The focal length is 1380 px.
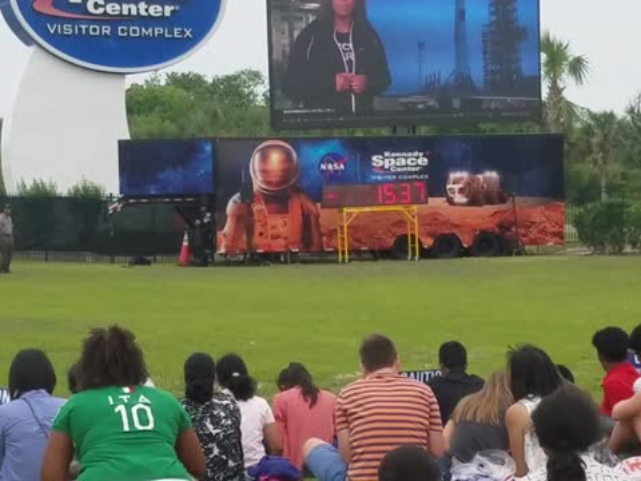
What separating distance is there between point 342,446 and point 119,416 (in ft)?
6.54

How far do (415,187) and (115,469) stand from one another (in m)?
34.8

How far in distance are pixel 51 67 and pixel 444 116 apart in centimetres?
1263

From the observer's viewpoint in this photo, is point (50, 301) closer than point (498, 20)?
Yes

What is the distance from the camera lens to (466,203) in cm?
4084

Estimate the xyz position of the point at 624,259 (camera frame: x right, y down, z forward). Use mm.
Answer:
(7874, 502, 35804)

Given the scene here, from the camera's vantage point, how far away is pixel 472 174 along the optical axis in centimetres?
4091

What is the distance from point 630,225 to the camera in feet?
131

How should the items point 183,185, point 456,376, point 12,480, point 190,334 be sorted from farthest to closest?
point 183,185 > point 190,334 > point 456,376 > point 12,480

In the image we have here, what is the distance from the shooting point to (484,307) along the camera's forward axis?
2257 cm

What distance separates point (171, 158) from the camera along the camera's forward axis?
1527 inches

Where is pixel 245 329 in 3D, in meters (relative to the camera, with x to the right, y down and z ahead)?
(-1.06, 1.25, 19.45)

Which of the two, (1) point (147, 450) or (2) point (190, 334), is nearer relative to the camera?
(1) point (147, 450)

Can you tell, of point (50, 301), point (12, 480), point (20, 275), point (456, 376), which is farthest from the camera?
point (20, 275)

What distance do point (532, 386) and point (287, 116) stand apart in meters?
37.0

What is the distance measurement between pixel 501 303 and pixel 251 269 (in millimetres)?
13056

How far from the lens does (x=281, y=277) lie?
3151cm

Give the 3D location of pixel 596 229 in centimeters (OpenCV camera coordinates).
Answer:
(810, -33, 4056)

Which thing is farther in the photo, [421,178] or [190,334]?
[421,178]

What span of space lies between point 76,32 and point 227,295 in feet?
64.8

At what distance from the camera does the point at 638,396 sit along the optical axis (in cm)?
777

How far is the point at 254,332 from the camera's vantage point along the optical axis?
752 inches

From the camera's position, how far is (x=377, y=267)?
114ft
